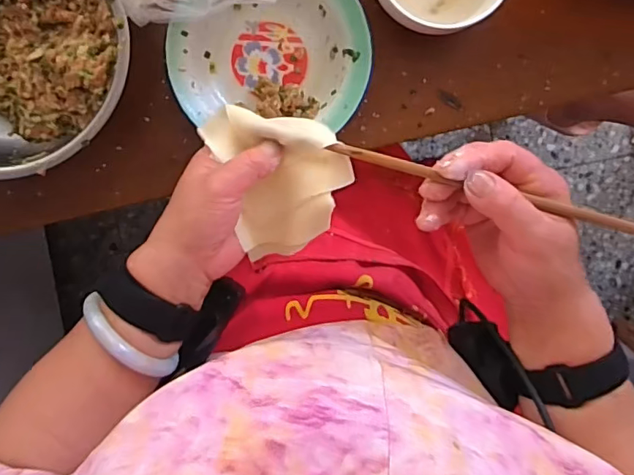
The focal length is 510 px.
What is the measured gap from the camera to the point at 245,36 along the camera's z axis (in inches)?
17.06

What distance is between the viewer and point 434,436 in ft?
0.87

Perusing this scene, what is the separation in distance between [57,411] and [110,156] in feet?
0.72

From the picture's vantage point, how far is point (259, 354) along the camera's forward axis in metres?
0.30

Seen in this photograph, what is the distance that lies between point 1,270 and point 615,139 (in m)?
1.21

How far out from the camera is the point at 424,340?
389 millimetres

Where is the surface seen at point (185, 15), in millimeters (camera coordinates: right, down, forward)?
(-111, -186, 397)

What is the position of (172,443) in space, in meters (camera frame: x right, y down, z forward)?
(-0.070, 0.097, 0.252)

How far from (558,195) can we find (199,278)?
0.750 feet

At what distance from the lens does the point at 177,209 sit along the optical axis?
1.042 ft

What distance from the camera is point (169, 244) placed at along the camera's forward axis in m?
0.32

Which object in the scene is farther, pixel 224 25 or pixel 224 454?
pixel 224 25

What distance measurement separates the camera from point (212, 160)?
332 millimetres

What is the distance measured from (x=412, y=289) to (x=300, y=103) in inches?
7.62

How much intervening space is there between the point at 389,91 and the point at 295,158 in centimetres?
16.8

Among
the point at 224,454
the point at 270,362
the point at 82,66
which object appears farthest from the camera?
the point at 82,66

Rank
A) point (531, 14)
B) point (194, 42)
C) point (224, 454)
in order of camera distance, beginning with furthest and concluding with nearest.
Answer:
point (531, 14) → point (194, 42) → point (224, 454)

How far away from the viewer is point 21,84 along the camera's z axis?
1.299 ft

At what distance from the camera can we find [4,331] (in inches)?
28.17

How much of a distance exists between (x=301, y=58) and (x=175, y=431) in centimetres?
31.9

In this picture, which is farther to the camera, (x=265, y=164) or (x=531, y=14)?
(x=531, y=14)

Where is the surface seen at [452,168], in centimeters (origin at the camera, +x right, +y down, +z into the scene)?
(8.0, -4.2, 30.6)
